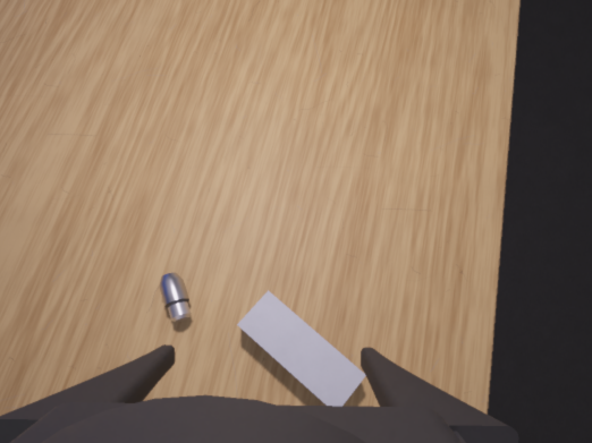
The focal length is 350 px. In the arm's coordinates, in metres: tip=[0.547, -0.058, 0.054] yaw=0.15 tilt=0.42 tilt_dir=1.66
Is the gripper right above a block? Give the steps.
Block: pixel (302, 350)
Where the gripper would land: (275, 361)
Offset right in the picture ≈ 0.019 m
Offset up in the picture ≈ 0.007 m
Picture right, in the arm's axes = (cos(yaw), sin(yaw)) = (cos(0.15), sin(0.15)) = (0.989, 0.149)
Picture up, in the arm's axes = (-sin(yaw), cos(yaw)) = (-0.149, 0.989)
Move = offset right × picture right + offset up × picture up = 0.019 × (0.989, 0.149) + 0.007 × (-0.149, 0.989) = (0.018, 0.010) m
Goal = tip + move = (0.547, -0.058) + (0.018, 0.010) = (0.565, -0.048) m
Length of the move = √(0.018² + 0.010²) = 0.021 m
Lined up (within 0.02 m)? 0.021 ≥ 0.02, so no
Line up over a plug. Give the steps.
Plug: pixel (175, 297)
Where the gripper would land: (275, 361)
Offset right in the picture ≈ -0.078 m
Offset up in the picture ≈ 0.047 m
Picture right, in the arm's axes = (cos(yaw), sin(yaw)) = (cos(0.15), sin(0.15)) = (0.989, 0.149)
Picture up, in the arm's axes = (-sin(yaw), cos(yaw)) = (-0.149, 0.989)
Move = offset right × picture right + offset up × picture up = -0.078 × (0.989, 0.149) + 0.047 × (-0.149, 0.989) = (-0.084, 0.035) m
Goal = tip + move = (0.547, -0.058) + (-0.084, 0.035) = (0.463, -0.023) m
Length of the move = √((-0.084)² + 0.035²) = 0.091 m
Lined up already (within 0.02 m)? 0.091 ≥ 0.02, so no
